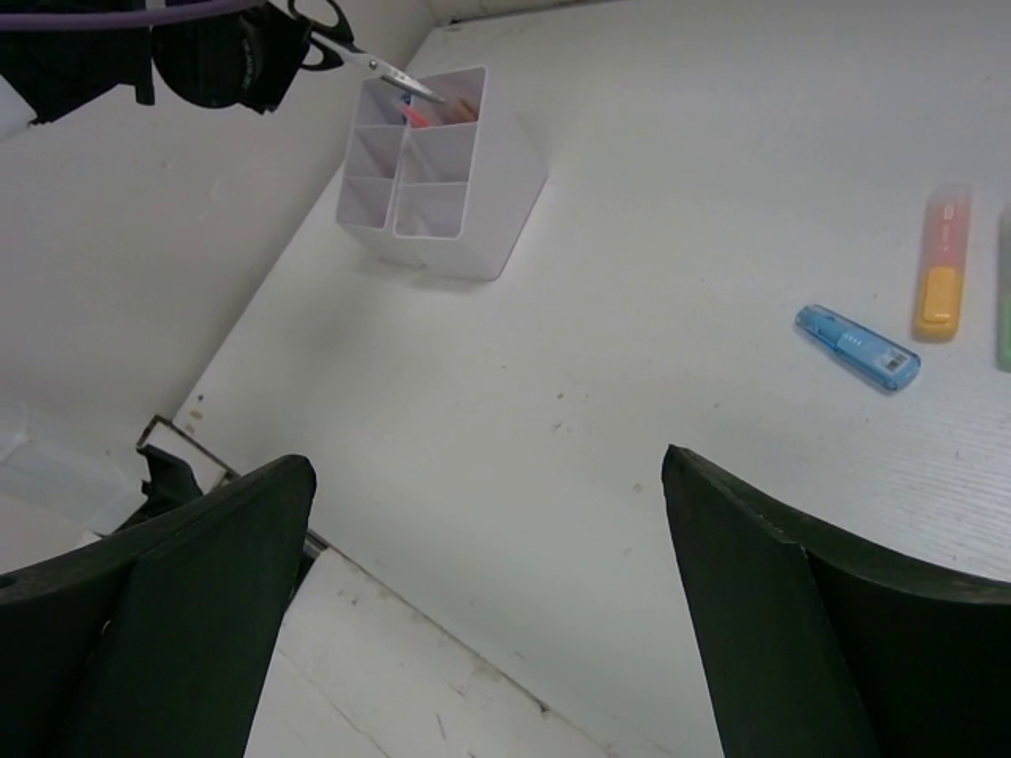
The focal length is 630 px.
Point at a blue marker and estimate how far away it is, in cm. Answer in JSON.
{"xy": [875, 356], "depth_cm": 39.7}
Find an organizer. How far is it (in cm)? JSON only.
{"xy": [439, 196], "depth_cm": 60.2}
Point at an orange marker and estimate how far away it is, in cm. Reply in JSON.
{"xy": [945, 232], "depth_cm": 41.1}
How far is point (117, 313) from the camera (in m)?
0.754
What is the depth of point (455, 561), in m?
0.501
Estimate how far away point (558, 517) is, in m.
0.473
